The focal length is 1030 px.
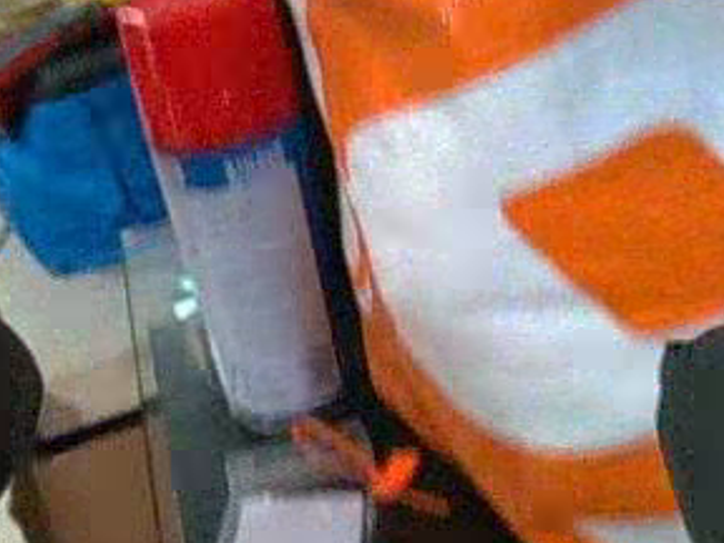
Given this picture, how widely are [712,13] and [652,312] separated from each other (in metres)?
0.080

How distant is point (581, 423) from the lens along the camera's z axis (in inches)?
11.96

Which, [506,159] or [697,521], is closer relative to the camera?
[697,521]

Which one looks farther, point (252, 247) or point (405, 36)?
point (252, 247)

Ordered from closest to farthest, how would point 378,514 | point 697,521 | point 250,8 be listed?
1. point 697,521
2. point 250,8
3. point 378,514

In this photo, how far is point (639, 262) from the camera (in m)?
0.274

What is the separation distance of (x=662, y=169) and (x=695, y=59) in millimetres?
28

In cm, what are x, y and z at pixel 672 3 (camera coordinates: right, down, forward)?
(7.1, -6.1, 24.3)

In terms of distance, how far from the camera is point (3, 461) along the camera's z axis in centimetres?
9.1

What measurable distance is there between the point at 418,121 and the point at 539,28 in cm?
4.2

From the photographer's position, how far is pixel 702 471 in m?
0.097

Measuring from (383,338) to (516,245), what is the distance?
3.49 inches

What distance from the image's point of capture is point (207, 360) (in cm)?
49.5

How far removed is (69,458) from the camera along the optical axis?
887mm

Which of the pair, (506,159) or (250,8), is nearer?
(506,159)

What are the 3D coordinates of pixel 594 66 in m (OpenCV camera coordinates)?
(0.055, -0.049, 0.250)

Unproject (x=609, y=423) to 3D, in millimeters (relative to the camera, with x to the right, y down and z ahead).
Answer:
(71, 44, 301)

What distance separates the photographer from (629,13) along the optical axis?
24.4cm

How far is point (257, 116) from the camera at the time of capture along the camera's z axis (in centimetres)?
36.5

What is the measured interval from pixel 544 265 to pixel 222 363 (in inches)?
7.95

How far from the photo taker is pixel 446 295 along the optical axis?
0.299 meters

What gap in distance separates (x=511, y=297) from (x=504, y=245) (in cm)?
1.7

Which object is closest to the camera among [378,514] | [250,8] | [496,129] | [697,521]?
[697,521]
